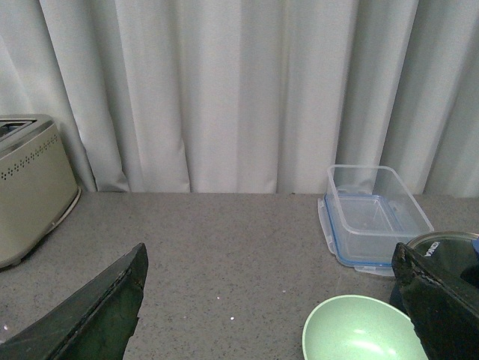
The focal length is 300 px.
When listing objects in order starting from the image's left edge, does the dark round lid at [447, 244] come after or before the gripper?
after

If the robot turned its wrist camera as little as possible so that the dark round lid at [447, 244] just slipped out of view, would it turn right or left?
left

